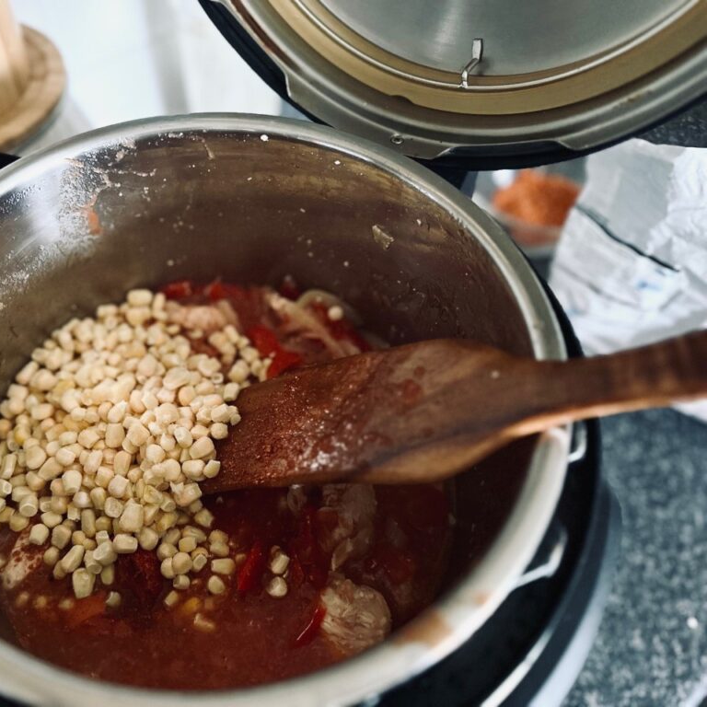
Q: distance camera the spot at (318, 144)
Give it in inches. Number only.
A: 18.1
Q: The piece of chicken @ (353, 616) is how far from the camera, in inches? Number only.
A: 17.2
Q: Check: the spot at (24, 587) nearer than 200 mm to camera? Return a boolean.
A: False
